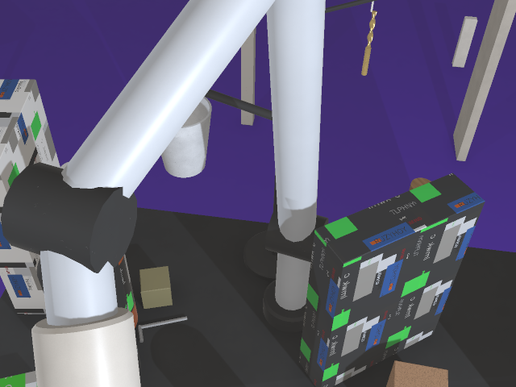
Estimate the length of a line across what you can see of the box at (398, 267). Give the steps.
Actual span ~ 23.8 cm
Edges: (304, 318), (474, 228)
Span in pixels = sqrt((474 - 304)**2 + (318 - 228)**2) = 192 px
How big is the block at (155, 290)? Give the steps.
Actual span ~ 5.9 cm
Edges: (153, 267), (157, 307)
Span in pixels = sqrt((157 - 153)**2 + (307 - 267)**2) = 40 px
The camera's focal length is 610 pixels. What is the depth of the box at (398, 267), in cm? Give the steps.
Depth = focal length * actual span / span in pixels = 610 * 23.8 / 192 = 75.6 cm
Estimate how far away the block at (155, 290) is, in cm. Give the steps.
Depth = focal length * actual span / span in pixels = 610 * 5.9 / 40 = 90.0 cm
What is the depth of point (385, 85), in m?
2.967
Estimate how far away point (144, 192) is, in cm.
240.1
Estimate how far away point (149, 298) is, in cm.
90.3
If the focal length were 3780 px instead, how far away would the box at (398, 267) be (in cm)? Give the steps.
Depth = focal length * actual span / span in pixels = 3780 * 23.8 / 192 = 468.6 cm
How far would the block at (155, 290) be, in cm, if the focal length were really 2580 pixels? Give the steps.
Depth = focal length * actual span / span in pixels = 2580 * 5.9 / 40 = 380.6 cm
